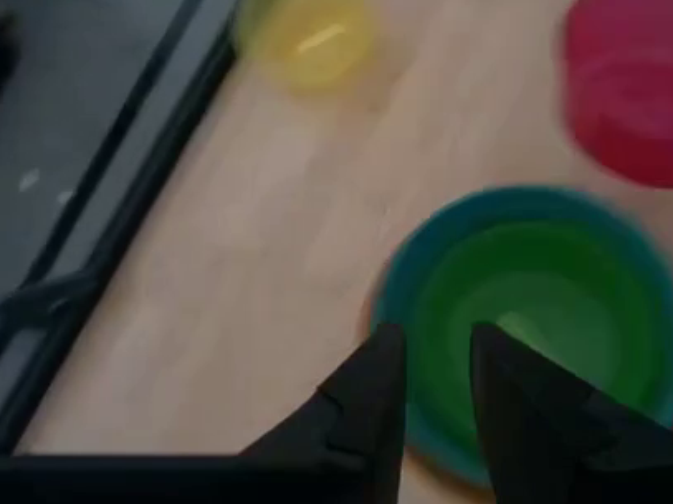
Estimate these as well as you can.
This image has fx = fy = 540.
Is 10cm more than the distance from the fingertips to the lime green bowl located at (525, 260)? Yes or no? no
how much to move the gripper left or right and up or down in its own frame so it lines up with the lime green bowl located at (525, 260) right by 6.4cm / down by 5.1cm
